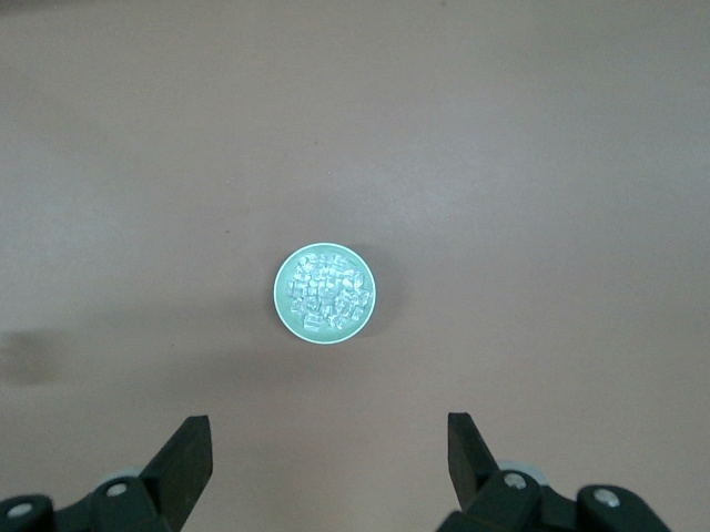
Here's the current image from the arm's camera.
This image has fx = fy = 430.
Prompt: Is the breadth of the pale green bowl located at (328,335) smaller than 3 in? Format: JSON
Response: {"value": false}

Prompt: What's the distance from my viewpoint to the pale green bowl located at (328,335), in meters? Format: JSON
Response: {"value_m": 0.590}

